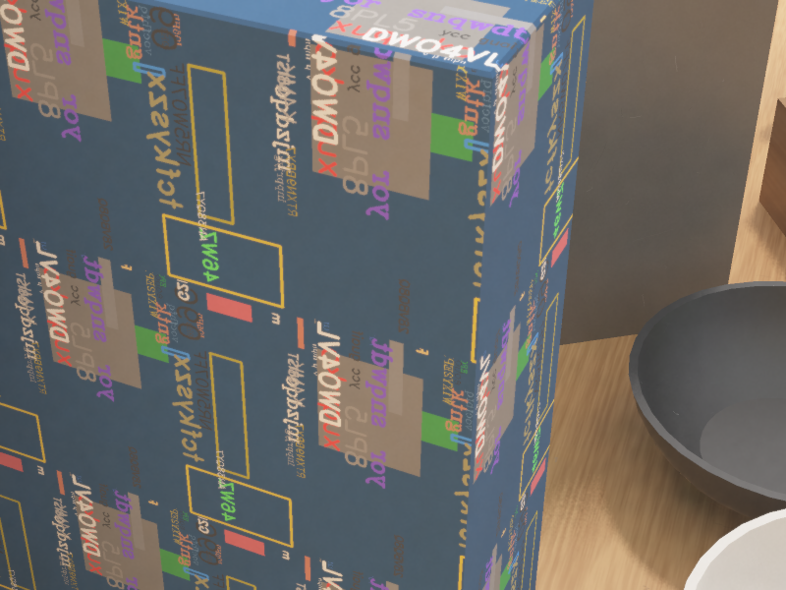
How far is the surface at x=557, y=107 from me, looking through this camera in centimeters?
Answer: About 30.9 cm.
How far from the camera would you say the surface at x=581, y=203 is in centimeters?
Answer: About 52.2 cm.
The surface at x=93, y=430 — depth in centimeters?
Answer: About 36.5 cm.
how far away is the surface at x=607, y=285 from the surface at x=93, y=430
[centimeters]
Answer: About 24.2 cm.
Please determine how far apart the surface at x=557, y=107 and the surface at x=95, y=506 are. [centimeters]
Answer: About 16.4 cm.
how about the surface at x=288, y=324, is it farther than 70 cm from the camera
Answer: No.
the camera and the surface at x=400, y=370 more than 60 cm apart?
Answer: No.
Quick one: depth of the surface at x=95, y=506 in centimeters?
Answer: About 38.2 cm.
